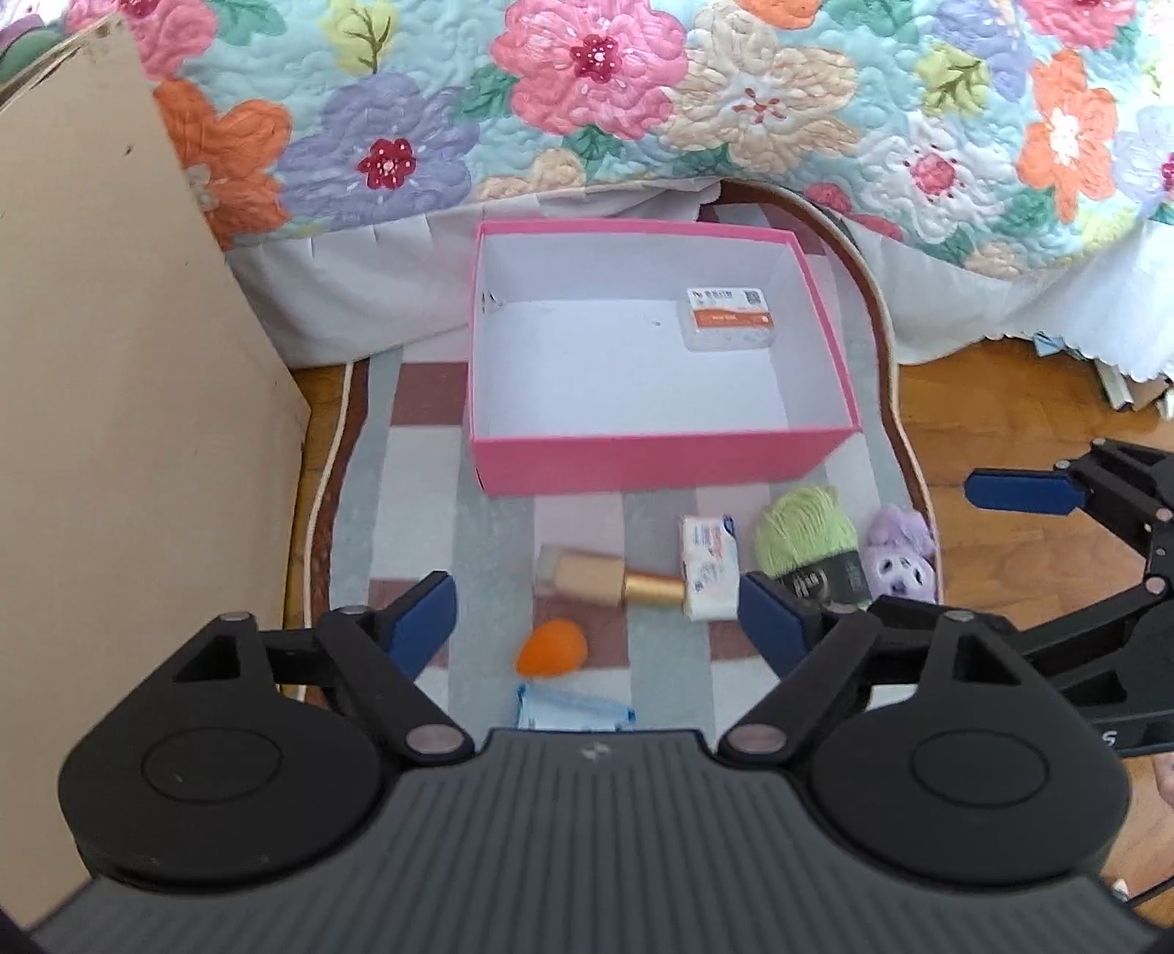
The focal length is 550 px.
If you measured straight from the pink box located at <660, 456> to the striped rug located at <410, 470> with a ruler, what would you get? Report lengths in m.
0.208
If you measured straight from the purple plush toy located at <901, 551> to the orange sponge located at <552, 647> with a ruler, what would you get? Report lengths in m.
0.297
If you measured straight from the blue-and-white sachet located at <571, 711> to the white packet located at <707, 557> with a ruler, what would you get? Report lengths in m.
0.153
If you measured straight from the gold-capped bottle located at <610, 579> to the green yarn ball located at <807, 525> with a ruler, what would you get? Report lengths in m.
0.147
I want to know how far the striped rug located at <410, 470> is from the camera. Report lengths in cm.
44.0
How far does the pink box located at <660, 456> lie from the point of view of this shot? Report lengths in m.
0.379
